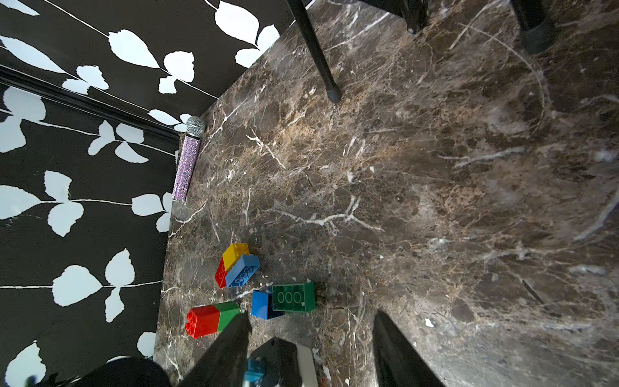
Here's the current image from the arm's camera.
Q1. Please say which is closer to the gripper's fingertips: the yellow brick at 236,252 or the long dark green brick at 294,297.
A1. long dark green brick

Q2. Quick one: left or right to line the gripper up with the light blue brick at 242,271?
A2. left

